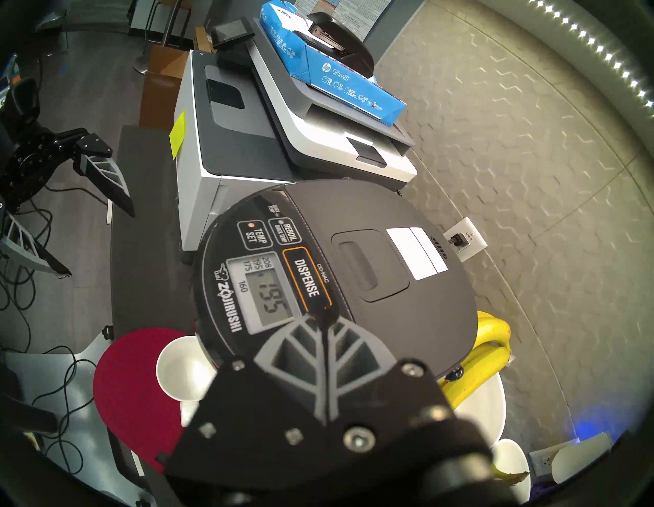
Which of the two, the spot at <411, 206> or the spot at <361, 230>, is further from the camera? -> The spot at <411, 206>.
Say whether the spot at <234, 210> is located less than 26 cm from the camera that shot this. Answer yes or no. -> Yes.
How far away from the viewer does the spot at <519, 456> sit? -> 34.8 cm.
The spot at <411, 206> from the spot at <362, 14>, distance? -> 82.7 cm.
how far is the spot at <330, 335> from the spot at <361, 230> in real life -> 12.8 cm.
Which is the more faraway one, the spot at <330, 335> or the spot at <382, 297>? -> The spot at <382, 297>.
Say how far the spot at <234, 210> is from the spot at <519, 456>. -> 63.4 cm.
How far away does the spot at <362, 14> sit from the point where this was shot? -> 70.1 cm.
